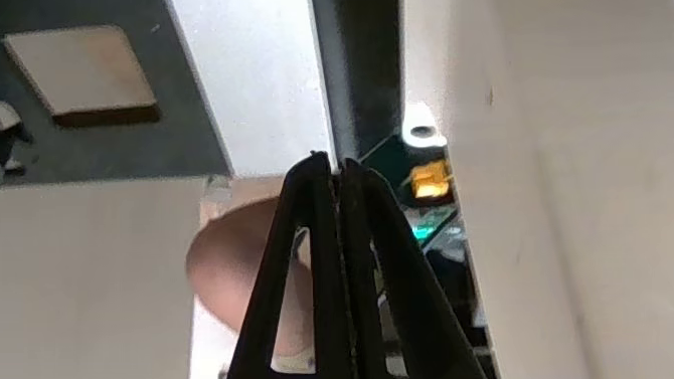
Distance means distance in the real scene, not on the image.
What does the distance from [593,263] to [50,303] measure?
3.466ft

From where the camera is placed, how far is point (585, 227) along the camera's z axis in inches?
5.29

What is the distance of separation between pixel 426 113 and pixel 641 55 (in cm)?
13.0

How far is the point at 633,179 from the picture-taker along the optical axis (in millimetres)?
139

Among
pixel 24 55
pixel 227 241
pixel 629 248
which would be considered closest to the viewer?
pixel 629 248

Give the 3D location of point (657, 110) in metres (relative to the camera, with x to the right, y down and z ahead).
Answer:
(0.068, -0.017, 0.146)

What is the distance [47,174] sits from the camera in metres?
0.32

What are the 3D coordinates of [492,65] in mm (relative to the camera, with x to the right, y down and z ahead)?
(40, -32, 175)

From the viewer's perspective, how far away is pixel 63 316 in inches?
40.96

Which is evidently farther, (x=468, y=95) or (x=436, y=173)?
(x=436, y=173)

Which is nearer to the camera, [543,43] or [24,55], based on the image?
[543,43]

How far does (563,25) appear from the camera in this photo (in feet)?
0.53

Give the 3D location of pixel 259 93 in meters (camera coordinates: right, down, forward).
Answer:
(-0.032, -0.039, 0.266)

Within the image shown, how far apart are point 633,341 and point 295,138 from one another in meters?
0.19

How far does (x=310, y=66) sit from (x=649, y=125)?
0.14m

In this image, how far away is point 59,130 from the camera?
0.30 meters

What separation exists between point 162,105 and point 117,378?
2.900 feet

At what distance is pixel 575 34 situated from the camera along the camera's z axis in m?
0.16

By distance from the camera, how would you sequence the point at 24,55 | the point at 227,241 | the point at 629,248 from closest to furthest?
the point at 629,248 → the point at 24,55 → the point at 227,241

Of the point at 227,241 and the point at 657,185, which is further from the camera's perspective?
the point at 227,241

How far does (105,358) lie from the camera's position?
1.05 metres

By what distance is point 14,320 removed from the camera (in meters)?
0.99
